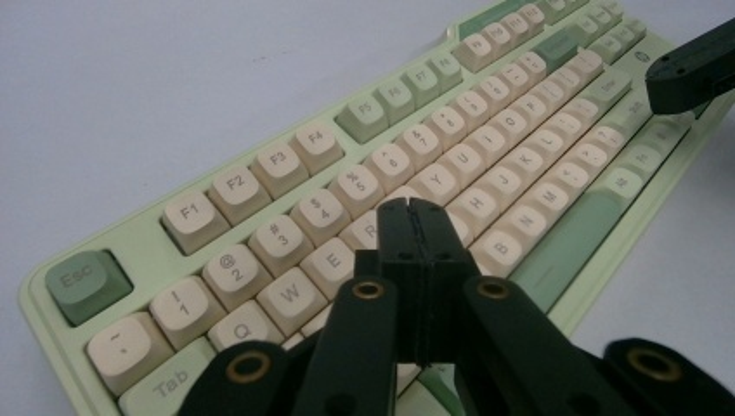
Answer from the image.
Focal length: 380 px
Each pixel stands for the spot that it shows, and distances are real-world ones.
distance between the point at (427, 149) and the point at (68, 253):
5.5 in
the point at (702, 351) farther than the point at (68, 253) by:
1.2 in
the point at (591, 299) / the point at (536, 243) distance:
1.1 in
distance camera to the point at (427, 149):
6.5 in
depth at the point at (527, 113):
7.5 in
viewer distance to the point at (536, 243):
6.1 in
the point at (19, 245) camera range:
6.3 in
